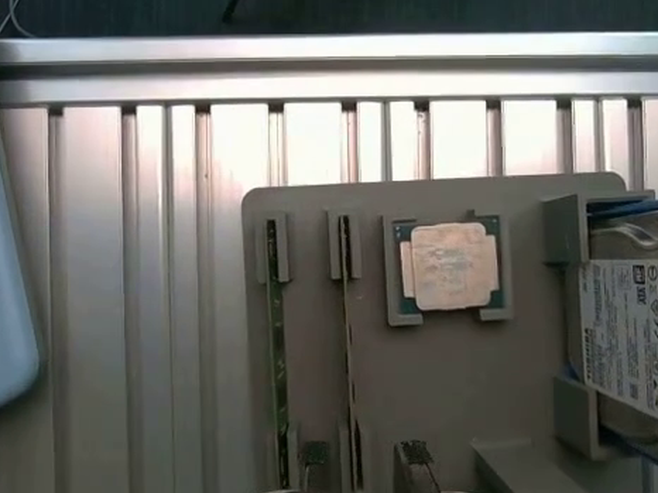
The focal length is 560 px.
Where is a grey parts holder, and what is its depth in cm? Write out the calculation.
Position in the image: (451, 379)
Edge pixels: (250, 374), (566, 359)
Apparent size = √((566 - 250)² + (374 - 359)²) = 316 px
Physical size ≈ 17.0 cm
Depth = focal length × physical size / apparent size = 560 × 17.0 / 316 = 30.1 cm
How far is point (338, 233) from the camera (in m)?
0.27
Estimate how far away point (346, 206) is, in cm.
29.5
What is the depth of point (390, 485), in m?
0.29
